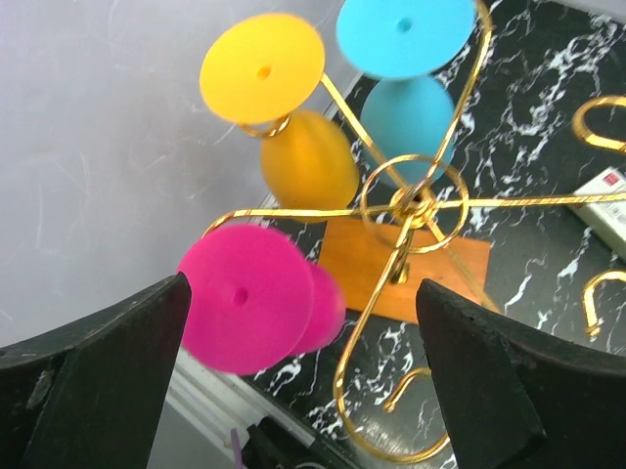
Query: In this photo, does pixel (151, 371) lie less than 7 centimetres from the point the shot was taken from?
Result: no
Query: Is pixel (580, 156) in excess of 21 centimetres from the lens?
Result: yes
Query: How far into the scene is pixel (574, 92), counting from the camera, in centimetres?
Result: 52.3 centimetres
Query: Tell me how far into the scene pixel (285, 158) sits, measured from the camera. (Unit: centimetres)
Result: 28.3 centimetres
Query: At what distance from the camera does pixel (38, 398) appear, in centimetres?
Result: 6.7 centimetres
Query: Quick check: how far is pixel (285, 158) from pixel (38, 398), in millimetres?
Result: 235 millimetres
